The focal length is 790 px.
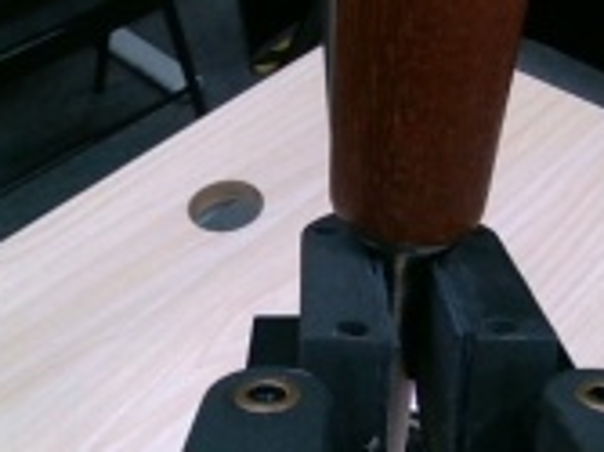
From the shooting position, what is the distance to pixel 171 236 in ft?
1.661

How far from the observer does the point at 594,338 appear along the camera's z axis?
0.423 m

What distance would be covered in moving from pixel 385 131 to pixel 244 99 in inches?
20.82

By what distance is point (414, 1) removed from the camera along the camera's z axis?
0.262 ft

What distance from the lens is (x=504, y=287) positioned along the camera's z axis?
0.088 m

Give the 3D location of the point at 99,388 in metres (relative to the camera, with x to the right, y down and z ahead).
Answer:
(-0.109, 0.089, 0.426)

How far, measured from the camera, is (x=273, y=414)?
0.233 ft

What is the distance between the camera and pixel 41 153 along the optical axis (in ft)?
5.208

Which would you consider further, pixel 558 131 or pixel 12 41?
pixel 12 41

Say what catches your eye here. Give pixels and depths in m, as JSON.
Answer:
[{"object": "handle", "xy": [435, 23], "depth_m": 0.081}]

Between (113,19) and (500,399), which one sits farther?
(113,19)

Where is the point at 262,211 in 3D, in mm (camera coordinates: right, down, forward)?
(-25, -9, 518)

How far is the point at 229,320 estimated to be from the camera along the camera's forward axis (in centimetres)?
45.4

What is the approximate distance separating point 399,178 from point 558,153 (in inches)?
18.71

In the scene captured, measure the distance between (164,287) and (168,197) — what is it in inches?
3.20

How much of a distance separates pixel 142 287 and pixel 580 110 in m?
0.334

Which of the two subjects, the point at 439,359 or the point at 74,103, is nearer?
the point at 439,359

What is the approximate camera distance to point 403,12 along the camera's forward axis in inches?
3.19
